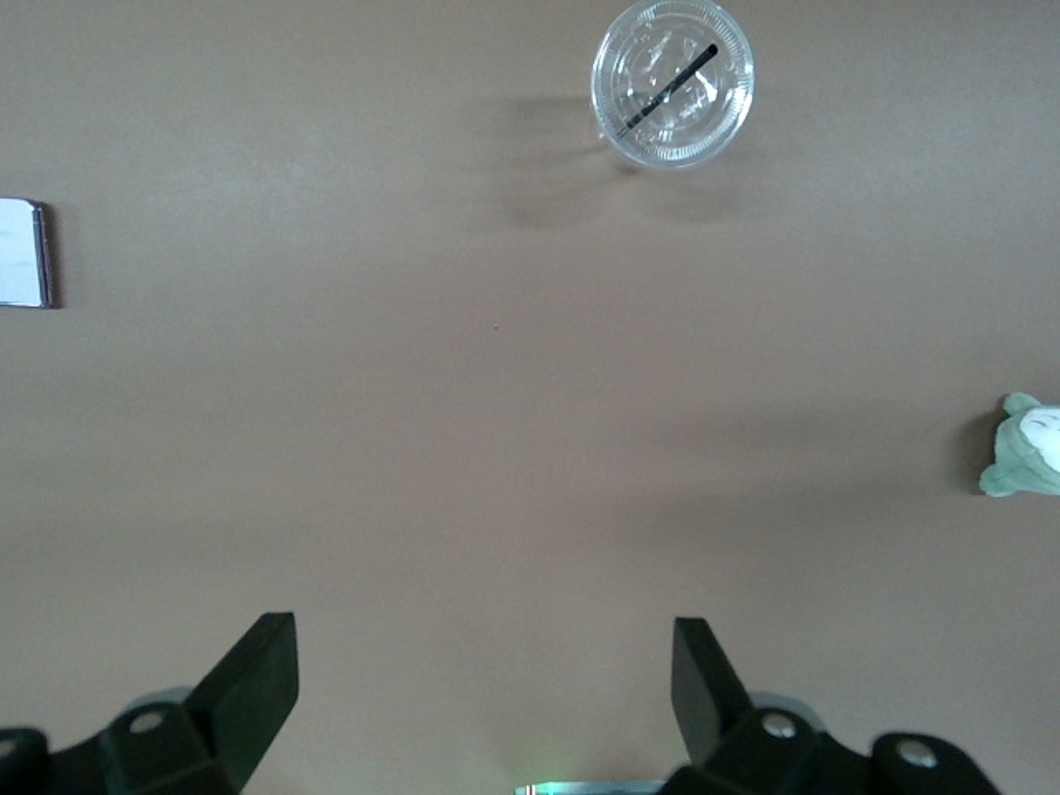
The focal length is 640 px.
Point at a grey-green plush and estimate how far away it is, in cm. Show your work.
Location: (1027, 448)
Edges: (1019, 393), (1019, 492)
Size in pixels = 492 - 393 = 99 px
Physical size: about 8.8 cm
Depth = focal length * physical size / size in pixels = 640 * 8.8 / 99 = 56.9 cm
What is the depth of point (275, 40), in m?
0.50
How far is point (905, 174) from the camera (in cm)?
53.0
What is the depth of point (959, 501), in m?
0.59
